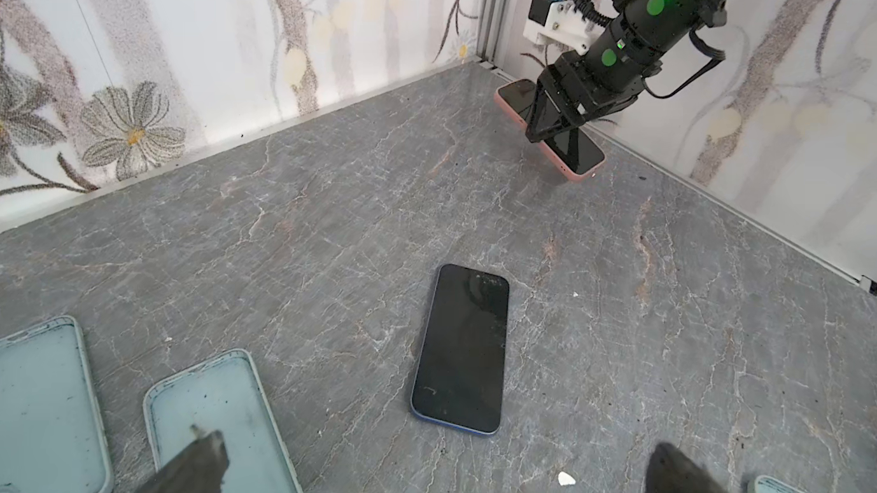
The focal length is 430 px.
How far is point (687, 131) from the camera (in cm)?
64.6
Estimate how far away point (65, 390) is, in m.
0.308
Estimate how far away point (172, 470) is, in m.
0.079
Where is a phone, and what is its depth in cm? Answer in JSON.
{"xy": [458, 380], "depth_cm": 34.2}
